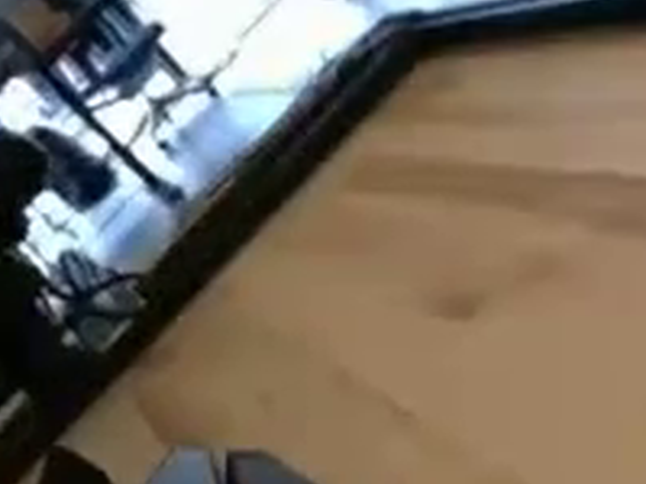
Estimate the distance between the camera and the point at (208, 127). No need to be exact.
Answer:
430 centimeters
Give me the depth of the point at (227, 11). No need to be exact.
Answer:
442 centimeters
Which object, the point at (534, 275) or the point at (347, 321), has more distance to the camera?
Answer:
The point at (347, 321)
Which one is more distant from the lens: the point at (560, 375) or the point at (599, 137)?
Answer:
The point at (599, 137)
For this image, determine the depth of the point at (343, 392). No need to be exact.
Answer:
50 centimeters
